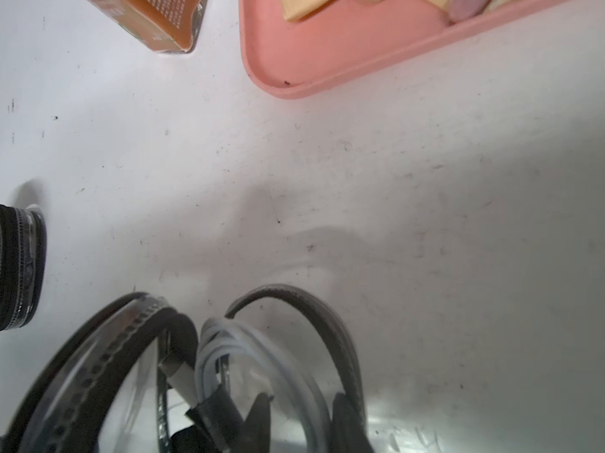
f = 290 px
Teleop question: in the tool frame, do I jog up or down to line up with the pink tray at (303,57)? Up
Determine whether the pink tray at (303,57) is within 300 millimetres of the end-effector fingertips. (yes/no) Yes
